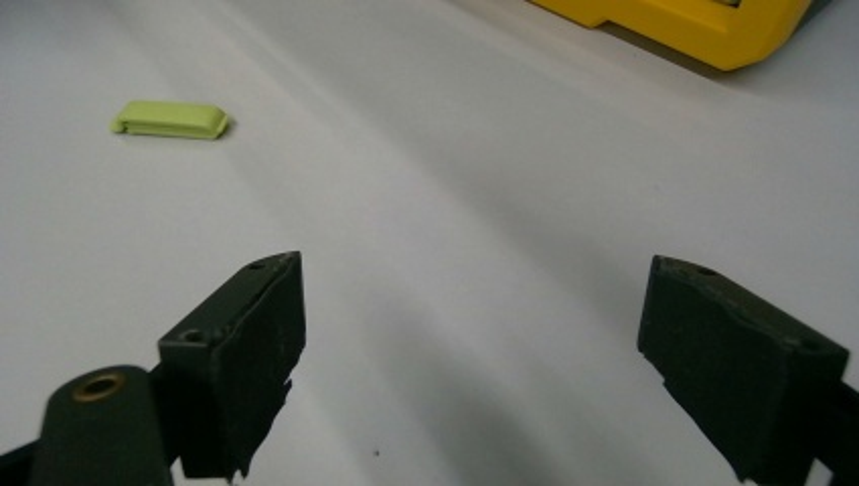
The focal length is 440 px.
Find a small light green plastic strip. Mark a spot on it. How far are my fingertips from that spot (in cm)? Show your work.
Where the fingertips would meet: pixel (463, 268), depth ≈ 11.2 cm
Small light green plastic strip: pixel (163, 118), depth ≈ 21.0 cm
Ahead = object depth - fingertip depth = 21.0 - 11.2 = 9.8 cm
Right of the fingertips ≈ -13.6 cm
Down from the fingertips ≈ -6.6 cm
Distance = sqrt(ahead^2 + right^2 + down^2) = sqrt(9.8^2 + (-13.6)^2 + (-6.6)^2) = 18.0 cm
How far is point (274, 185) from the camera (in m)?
0.19
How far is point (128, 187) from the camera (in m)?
0.20
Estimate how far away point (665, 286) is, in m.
0.09
